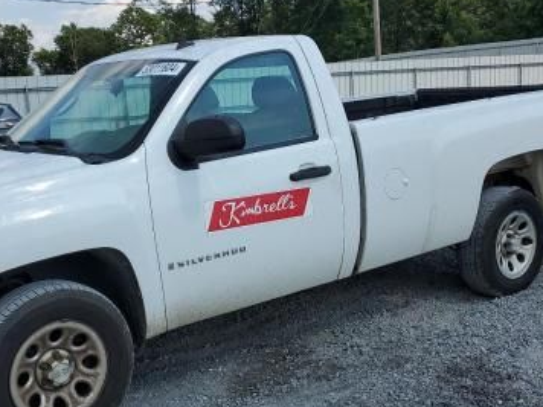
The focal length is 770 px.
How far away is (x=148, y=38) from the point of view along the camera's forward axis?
2838 inches

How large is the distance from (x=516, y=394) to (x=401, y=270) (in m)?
2.40

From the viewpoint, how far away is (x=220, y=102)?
418 cm

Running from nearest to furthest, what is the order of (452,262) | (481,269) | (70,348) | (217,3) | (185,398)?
(70,348) < (185,398) < (481,269) < (452,262) < (217,3)

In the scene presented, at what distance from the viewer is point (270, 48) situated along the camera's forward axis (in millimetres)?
4481

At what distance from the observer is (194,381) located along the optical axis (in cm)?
437

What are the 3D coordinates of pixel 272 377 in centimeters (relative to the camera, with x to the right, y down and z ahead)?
(0, 100, 441)

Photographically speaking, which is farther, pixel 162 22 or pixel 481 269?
pixel 162 22

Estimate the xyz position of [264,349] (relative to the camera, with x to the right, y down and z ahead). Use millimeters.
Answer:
(-45, 922, 4834)

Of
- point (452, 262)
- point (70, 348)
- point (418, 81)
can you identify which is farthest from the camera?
point (418, 81)

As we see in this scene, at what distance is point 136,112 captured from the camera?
403 centimetres

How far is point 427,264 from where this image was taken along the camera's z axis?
6.61 meters

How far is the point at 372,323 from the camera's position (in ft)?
17.3

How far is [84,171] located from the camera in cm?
362

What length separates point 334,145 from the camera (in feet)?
14.7

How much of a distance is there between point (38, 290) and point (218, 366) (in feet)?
5.01

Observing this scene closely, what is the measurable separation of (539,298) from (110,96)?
3379 millimetres

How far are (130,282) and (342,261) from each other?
55.2 inches

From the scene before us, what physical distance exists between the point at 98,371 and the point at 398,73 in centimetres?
2142

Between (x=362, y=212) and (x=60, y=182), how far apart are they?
1.88 m

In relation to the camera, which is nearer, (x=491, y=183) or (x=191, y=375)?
(x=191, y=375)

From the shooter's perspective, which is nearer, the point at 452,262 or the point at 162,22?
the point at 452,262

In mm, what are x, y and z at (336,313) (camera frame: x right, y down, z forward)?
(453, 778, 5496)
